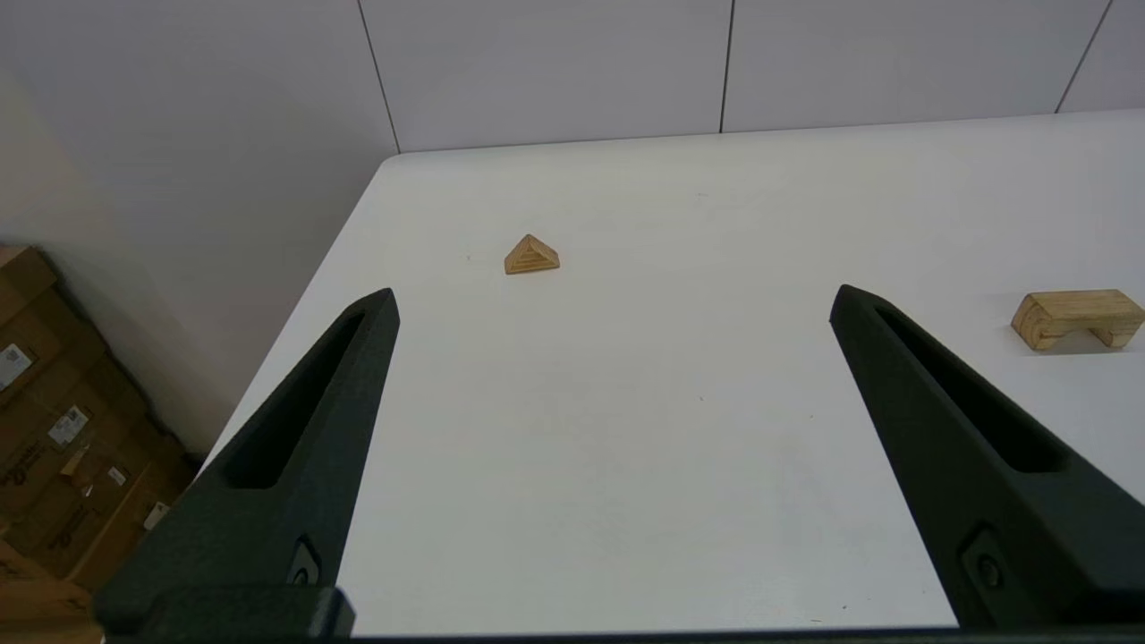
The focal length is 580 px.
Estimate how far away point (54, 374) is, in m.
0.899
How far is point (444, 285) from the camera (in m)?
0.498
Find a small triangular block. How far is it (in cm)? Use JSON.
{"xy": [530, 256], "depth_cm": 50.0}
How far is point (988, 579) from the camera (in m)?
0.077
